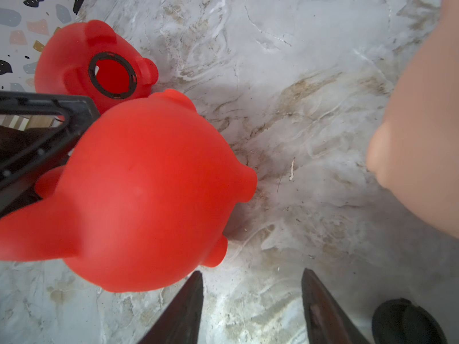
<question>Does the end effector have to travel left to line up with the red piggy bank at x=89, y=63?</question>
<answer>Yes</answer>
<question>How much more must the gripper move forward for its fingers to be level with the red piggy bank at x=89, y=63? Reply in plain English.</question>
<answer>That'd be 6.1 inches.</answer>
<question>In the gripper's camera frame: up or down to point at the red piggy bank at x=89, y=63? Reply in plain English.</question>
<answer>Move the hand up.</answer>
